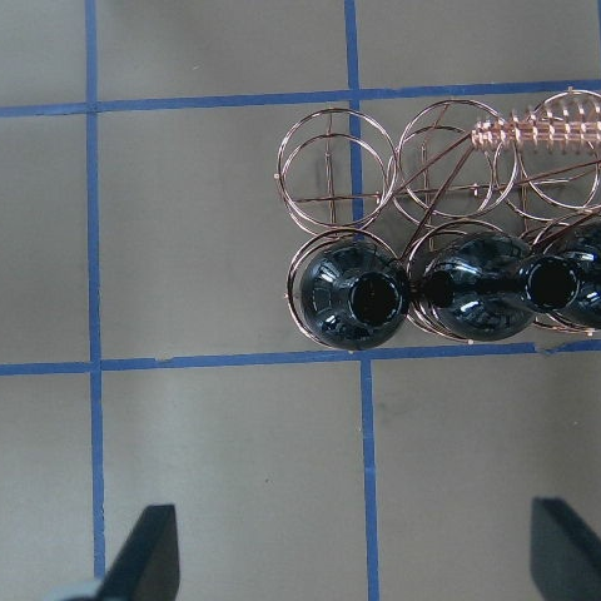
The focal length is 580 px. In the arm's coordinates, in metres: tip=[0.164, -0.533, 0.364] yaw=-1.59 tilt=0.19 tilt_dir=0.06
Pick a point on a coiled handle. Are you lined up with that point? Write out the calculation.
Coiled handle: pixel (586, 127)
Going straight down, the gripper lands at: (328, 402)
Error right in the picture ~ 0.087 m
Error up in the picture ~ 0.123 m
Picture right, in the arm's axes = (cos(yaw), sin(yaw)) = (cos(-1.59), sin(-1.59)) = (-0.019, -1.000)
Picture up, in the arm's axes = (-sin(yaw), cos(yaw)) = (1.000, -0.019)
Move = error right * picture right + error up * picture up = 0.087 * (-0.019, -1.000) + 0.123 * (1.000, -0.019) = (0.121, -0.089) m
New position = tip + move = (0.164, -0.533) + (0.121, -0.089) = (0.285, -0.622) m
Distance to move = sqrt(0.121**2 + (-0.089)**2) = 0.150 m
Lined up (within 0.02 m)? 0.150 >= 0.02, so no
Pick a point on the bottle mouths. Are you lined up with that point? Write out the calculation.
Bottle mouths: pixel (374, 297)
Going straight down, the gripper lands at: (328, 402)
Error right in the picture ~ 0.019 m
Error up in the picture ~ 0.070 m
Picture right, in the arm's axes = (cos(yaw), sin(yaw)) = (cos(-1.59), sin(-1.59)) = (-0.019, -1.000)
Picture up, in the arm's axes = (-sin(yaw), cos(yaw)) = (1.000, -0.019)
Move = error right * picture right + error up * picture up = 0.019 * (-0.019, -1.000) + 0.070 * (1.000, -0.019) = (0.070, -0.020) m
New position = tip + move = (0.164, -0.533) + (0.070, -0.020) = (0.234, -0.553) m
Distance to move = sqrt(0.070**2 + (-0.020)**2) = 0.073 m
Lined up (within 0.02 m)? 0.073 >= 0.02, so no
